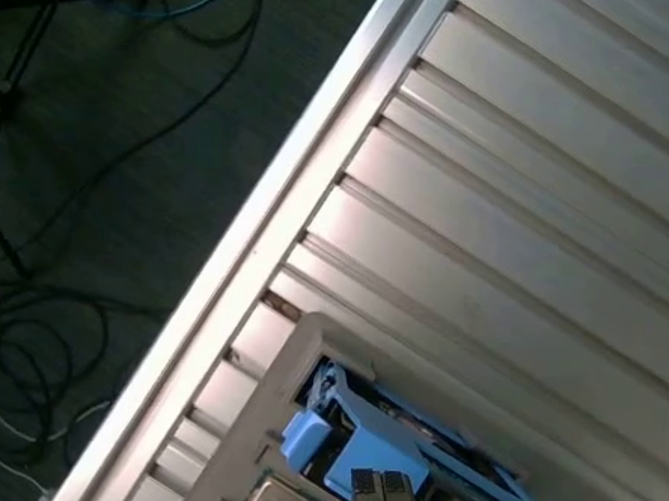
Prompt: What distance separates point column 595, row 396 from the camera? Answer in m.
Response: 0.339 metres or so.

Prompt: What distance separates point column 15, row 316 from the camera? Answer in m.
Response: 1.171 metres or so.

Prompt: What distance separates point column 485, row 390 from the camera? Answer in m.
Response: 0.340 metres or so.

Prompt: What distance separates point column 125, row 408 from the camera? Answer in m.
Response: 0.340 metres or so.

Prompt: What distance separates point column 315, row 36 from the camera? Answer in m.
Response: 1.182 metres or so.

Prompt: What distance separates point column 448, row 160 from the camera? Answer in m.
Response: 0.346 metres or so.

